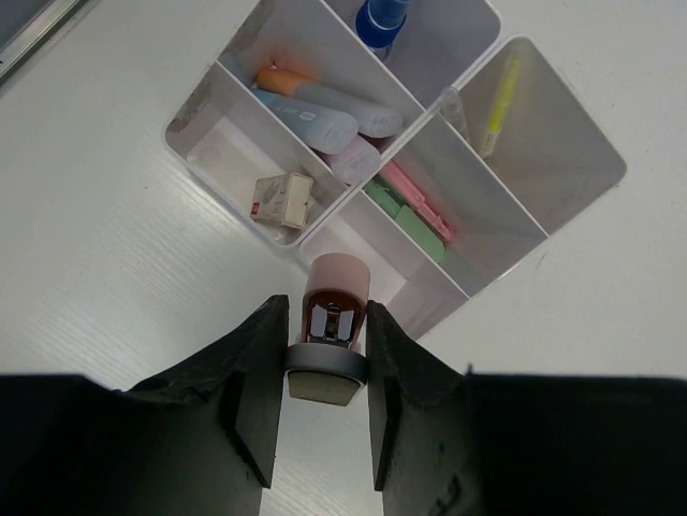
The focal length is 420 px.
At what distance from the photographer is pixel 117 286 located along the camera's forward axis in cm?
28.5

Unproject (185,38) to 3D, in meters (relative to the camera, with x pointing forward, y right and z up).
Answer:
(0.286, -0.109, 0.153)

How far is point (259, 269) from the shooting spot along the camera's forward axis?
0.31 m

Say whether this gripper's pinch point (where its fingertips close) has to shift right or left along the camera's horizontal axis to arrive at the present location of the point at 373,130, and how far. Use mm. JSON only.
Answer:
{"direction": "right", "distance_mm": 21}

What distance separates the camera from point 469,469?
3.0cm

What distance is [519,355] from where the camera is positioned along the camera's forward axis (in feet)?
1.18

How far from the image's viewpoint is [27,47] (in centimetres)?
27.9

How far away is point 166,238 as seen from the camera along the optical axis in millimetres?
290

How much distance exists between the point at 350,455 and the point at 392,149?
0.20m

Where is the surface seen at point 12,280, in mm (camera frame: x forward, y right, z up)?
(271, -215, -12)

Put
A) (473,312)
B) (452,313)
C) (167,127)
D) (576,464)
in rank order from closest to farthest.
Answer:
(576,464)
(167,127)
(452,313)
(473,312)

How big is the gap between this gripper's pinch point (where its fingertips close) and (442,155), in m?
0.13

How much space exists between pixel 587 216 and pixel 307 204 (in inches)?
10.32

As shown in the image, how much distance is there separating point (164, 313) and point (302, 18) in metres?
0.21

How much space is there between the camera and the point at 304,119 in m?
0.22

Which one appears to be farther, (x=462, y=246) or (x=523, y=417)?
(x=462, y=246)

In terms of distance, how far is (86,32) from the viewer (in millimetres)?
272

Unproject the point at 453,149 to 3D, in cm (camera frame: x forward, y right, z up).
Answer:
(22.5, 5.9, 6.0)

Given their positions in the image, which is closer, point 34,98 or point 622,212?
point 34,98

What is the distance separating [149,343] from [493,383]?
0.985 ft

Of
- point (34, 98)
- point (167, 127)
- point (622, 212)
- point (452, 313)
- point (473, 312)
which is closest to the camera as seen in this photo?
point (167, 127)

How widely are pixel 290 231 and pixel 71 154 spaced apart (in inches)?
6.10

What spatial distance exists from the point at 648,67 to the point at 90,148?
0.46 m

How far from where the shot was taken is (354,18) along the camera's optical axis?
224 mm

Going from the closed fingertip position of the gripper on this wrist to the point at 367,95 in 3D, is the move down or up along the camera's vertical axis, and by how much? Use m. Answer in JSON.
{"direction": "up", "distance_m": 0.107}

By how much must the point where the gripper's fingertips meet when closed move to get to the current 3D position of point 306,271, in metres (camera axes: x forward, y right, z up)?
(0.163, -0.021, 0.010)

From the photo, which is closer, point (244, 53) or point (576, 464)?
point (576, 464)
